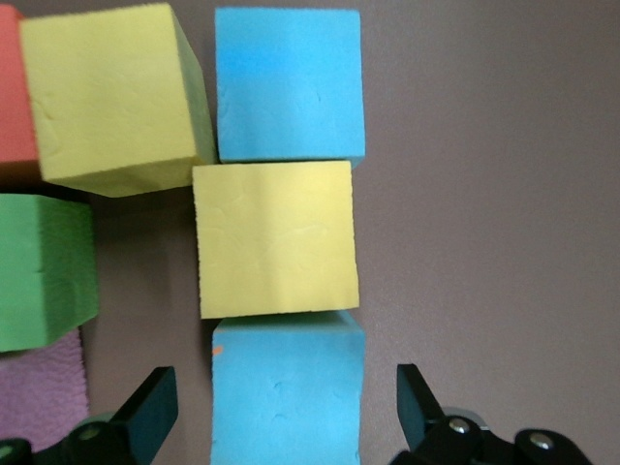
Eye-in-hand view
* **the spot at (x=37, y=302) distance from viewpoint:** 14.1 cm.
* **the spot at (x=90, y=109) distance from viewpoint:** 14.2 cm.
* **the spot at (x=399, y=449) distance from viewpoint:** 21.1 cm.
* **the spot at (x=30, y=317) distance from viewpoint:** 14.0 cm.
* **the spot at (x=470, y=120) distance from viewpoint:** 21.9 cm.
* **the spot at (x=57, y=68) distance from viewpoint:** 14.1 cm.
